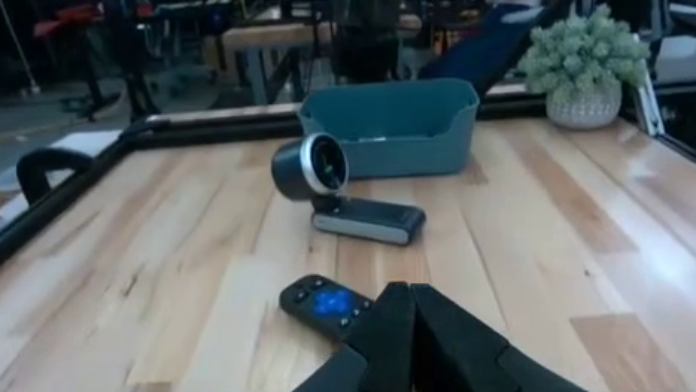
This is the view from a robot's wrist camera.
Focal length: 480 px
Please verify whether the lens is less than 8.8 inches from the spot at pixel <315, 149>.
No
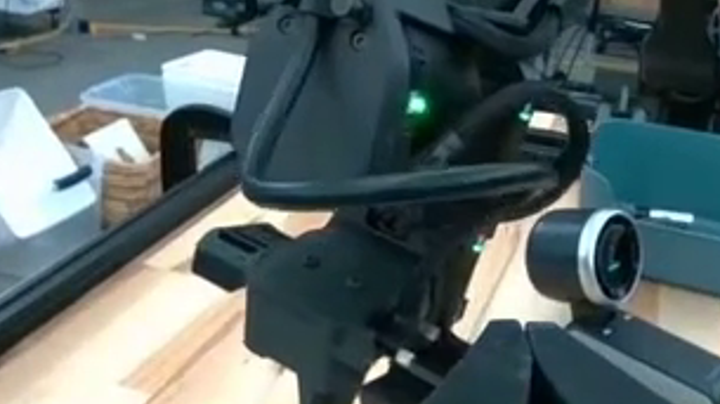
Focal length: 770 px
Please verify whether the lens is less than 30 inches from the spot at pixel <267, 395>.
Yes
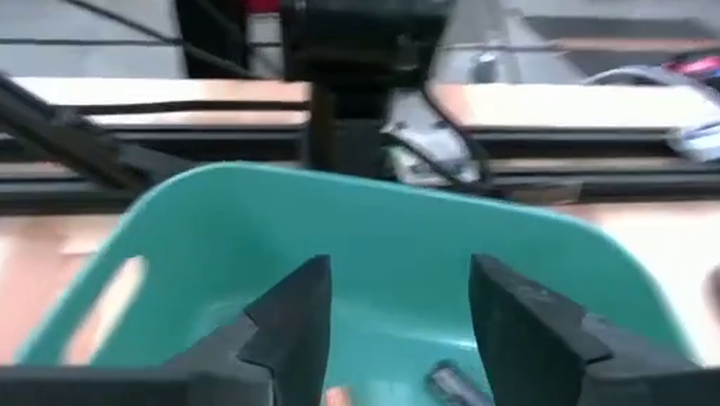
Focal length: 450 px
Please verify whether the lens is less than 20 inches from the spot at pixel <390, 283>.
Yes
